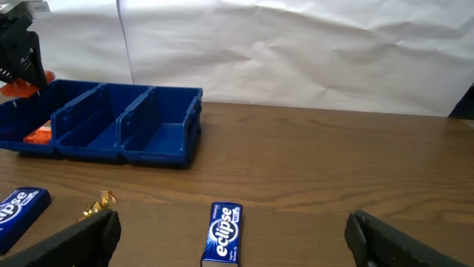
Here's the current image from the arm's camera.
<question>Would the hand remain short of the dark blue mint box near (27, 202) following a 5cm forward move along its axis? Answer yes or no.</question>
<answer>yes</answer>
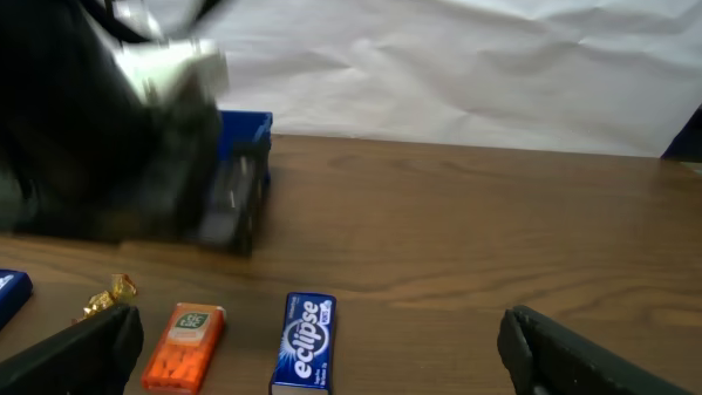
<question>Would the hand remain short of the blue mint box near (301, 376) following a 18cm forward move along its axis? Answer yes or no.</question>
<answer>no</answer>
